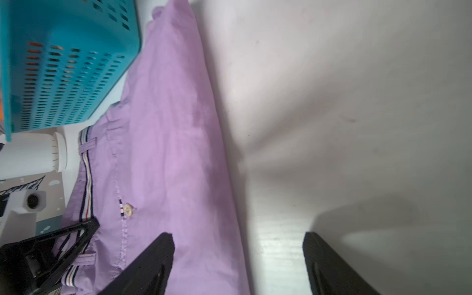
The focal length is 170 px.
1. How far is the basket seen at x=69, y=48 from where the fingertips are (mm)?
The basket seen at x=69, y=48 is 217 mm away.
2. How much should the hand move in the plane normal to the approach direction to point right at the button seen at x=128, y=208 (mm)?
The alignment correction needed for the button seen at x=128, y=208 in the tool frame is 132 mm left and 66 mm down.
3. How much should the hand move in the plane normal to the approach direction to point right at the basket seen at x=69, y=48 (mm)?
It's 159 mm left and 95 mm up in the gripper's frame.
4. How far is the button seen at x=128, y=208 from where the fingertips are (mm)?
The button seen at x=128, y=208 is 171 mm away.
